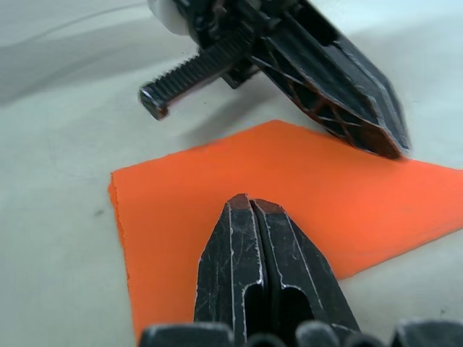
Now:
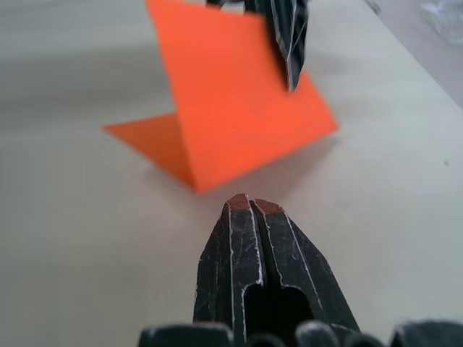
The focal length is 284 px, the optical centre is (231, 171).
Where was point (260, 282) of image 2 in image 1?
on the gripper
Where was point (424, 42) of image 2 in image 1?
out of view
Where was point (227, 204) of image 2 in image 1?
on the gripper
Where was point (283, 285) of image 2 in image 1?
on the gripper
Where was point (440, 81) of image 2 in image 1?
out of view
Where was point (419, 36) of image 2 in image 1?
out of view
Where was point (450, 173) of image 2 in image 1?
out of view
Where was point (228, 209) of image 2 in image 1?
on the gripper
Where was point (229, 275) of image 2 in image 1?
on the gripper
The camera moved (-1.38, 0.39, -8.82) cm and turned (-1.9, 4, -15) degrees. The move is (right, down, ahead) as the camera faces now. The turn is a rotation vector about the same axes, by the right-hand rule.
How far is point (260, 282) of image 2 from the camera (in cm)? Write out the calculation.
In image 1: it moves with the camera, so can't triangulate
Depth by eye ≈ 5.9 cm
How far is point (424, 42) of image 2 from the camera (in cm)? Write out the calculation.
In image 1: out of view, so can't triangulate
Depth by eye ≈ 29.0 cm
